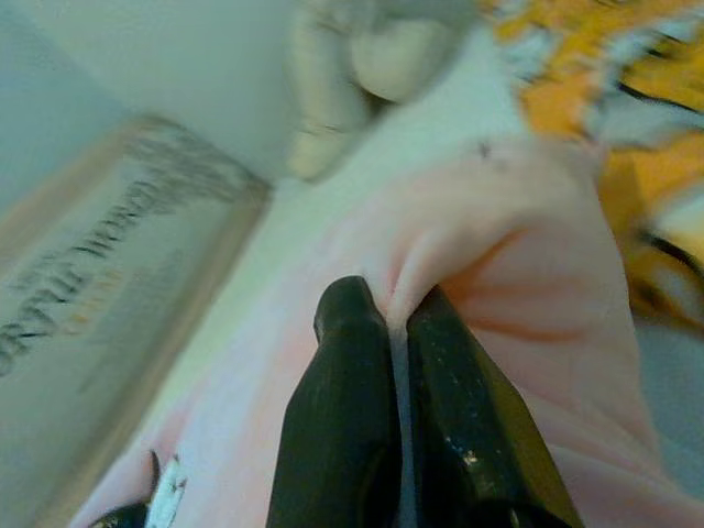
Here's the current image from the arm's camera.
**Question:** how far away is the spot at (597, 447) from the camera in this shot
Use cm.
**Answer:** Approximately 9.6 cm

**Question:** closest to cam between the spot at (57, 276) and the spot at (341, 336)?
**Answer:** The spot at (341, 336)

**Question:** Which is farther away in this picture, the spot at (92, 286) or the spot at (417, 303)?
**Answer:** The spot at (92, 286)

